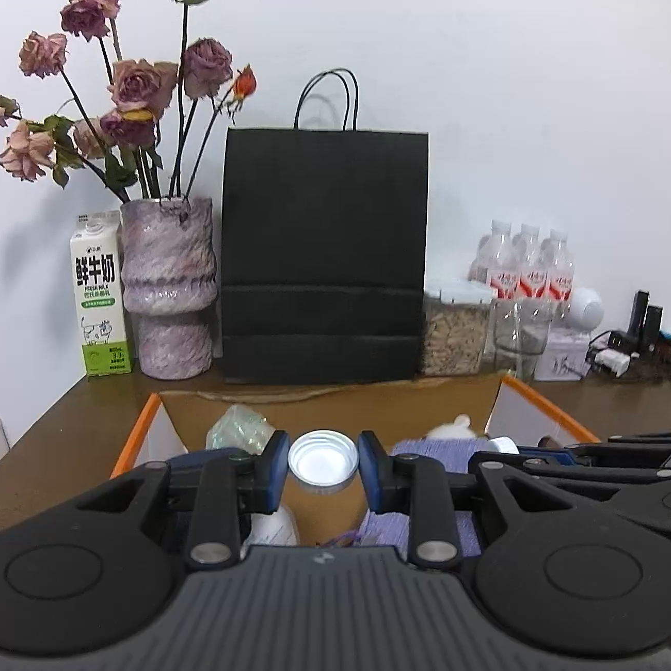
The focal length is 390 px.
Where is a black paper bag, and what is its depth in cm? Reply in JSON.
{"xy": [323, 213], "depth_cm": 44.1}
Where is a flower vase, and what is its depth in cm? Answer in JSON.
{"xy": [169, 266], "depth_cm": 43.1}
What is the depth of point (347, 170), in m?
0.43
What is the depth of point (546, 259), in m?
0.56
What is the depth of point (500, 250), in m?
0.54
